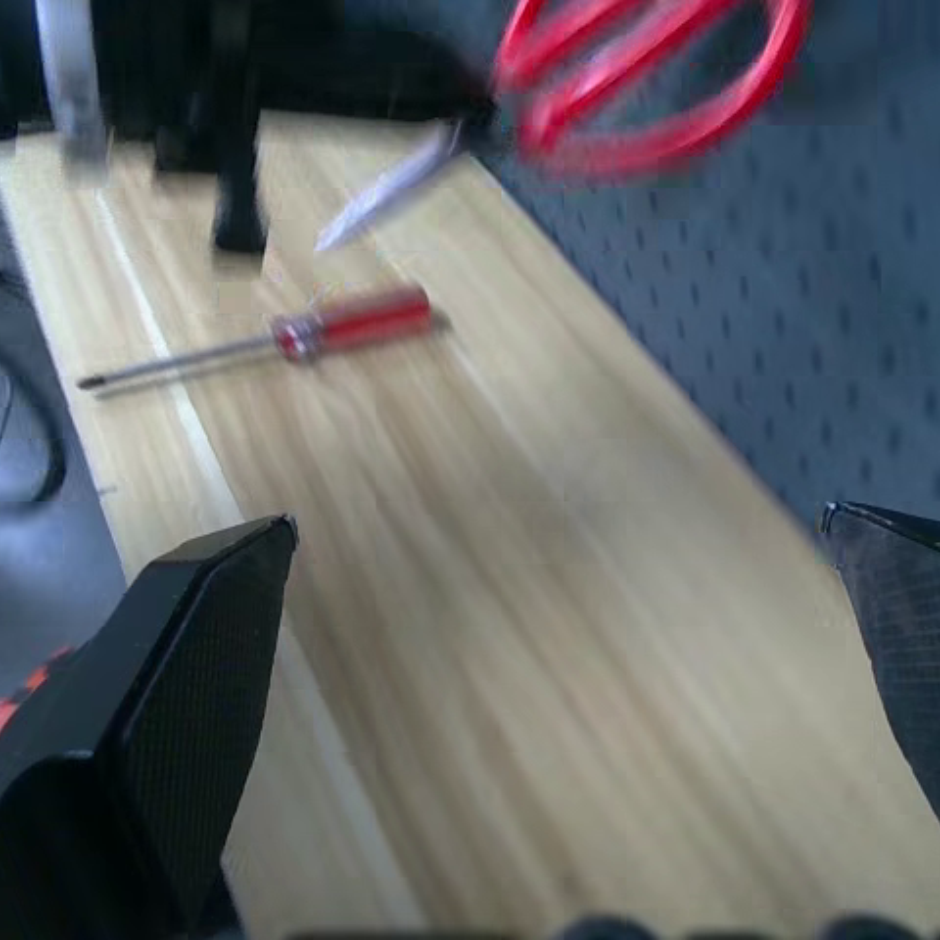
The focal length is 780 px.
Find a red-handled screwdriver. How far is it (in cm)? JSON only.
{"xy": [359, 322], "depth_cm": 40.1}
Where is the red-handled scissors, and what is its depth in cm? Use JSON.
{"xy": [537, 47], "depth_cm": 22.0}
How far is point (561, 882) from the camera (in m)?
0.279
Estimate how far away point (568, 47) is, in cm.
21.7
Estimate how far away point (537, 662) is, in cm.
32.0
